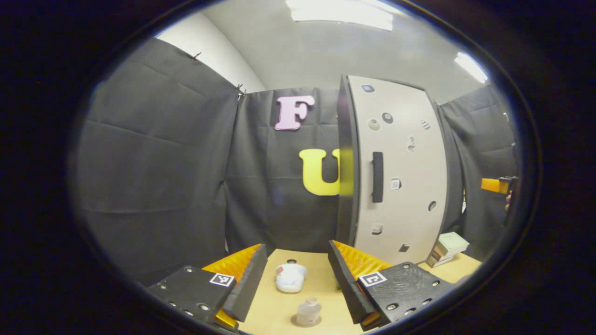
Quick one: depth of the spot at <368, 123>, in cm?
It's roughly 40.9 centimeters from the lens.

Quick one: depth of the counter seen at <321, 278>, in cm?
It's roughly 52.4 centimeters from the lens.

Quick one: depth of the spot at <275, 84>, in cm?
It's roughly 250.0 centimeters from the lens.

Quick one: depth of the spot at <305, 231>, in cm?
It's roughly 86.1 centimeters from the lens.

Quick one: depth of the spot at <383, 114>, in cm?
It's roughly 40.6 centimeters from the lens.

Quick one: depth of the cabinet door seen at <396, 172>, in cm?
It's roughly 37.6 centimeters from the lens.

